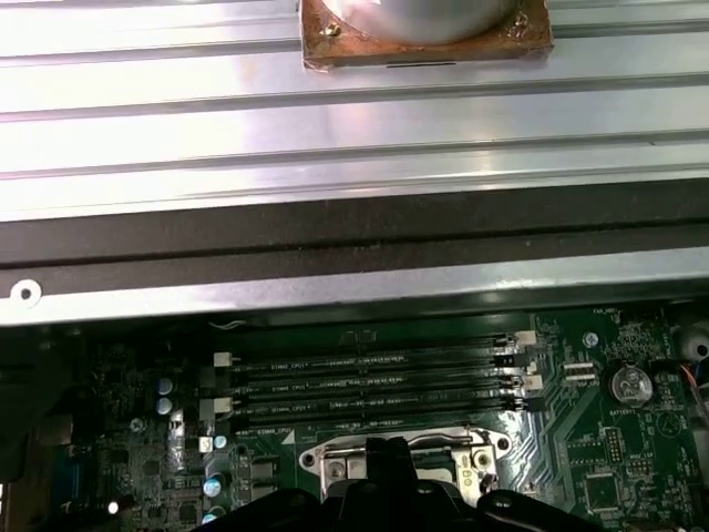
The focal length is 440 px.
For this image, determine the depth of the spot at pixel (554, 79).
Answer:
Looks like 11.0 inches.
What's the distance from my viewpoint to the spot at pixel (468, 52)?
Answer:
That's 10.8 inches.
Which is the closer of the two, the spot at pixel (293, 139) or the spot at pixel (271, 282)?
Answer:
The spot at pixel (271, 282) sits closer.
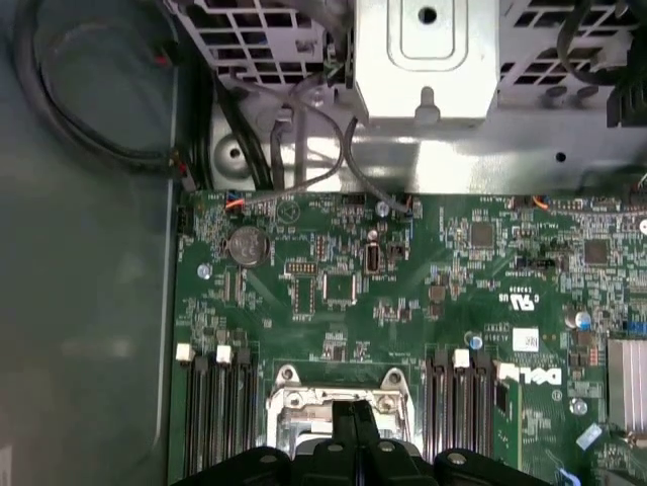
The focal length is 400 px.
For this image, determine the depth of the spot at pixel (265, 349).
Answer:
Looks like 8.3 inches.
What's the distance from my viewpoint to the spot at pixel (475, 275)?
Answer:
That's 8.2 inches.
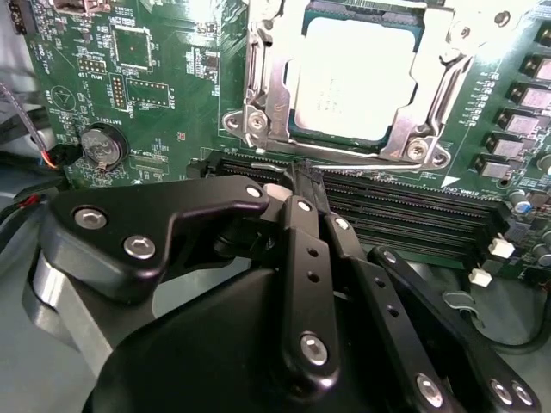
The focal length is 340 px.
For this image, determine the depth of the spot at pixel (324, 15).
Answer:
Looks like 4.7 inches.
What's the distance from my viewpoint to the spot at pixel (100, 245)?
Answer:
That's 2.7 inches.
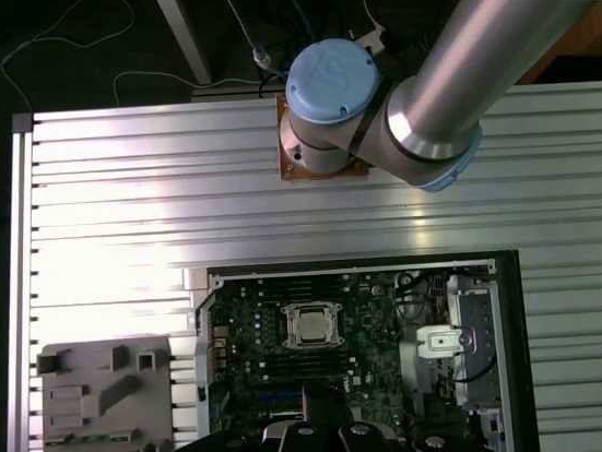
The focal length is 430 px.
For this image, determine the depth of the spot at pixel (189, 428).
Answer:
Looks like 28.5 inches.
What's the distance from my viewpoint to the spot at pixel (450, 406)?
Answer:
That's 25.9 inches.
